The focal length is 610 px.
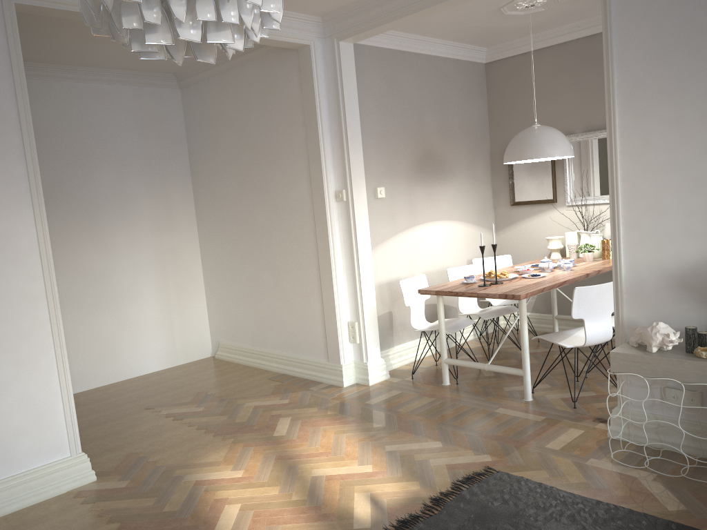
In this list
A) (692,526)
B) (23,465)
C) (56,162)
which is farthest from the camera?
(56,162)

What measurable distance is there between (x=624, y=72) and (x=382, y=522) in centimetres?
250

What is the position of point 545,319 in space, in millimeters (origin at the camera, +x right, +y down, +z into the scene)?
(1873, 442, 5983)

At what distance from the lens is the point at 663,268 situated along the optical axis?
311cm

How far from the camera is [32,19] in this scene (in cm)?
396

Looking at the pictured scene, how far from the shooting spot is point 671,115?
2.98m

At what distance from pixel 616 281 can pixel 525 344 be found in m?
0.92

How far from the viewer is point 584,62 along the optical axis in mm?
5367

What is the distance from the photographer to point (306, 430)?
13.0ft

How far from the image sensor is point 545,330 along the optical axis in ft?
19.6

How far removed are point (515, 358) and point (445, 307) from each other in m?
0.86

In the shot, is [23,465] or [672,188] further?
[23,465]

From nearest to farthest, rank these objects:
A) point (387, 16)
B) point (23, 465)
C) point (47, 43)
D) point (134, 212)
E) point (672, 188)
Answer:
point (672, 188) → point (23, 465) → point (387, 16) → point (47, 43) → point (134, 212)

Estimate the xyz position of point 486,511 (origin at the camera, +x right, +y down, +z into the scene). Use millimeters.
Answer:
(595, 1059, 2741)

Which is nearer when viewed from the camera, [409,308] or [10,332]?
[10,332]

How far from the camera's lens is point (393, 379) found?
4.87m

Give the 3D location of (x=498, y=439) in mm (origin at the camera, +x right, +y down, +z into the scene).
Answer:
(835, 950, 3518)

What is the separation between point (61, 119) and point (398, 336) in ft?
11.2

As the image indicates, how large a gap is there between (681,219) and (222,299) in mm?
4170

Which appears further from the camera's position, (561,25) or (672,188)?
(561,25)

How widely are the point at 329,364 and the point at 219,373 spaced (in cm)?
122

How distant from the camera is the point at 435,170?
5.57 m

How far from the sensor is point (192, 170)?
603 cm
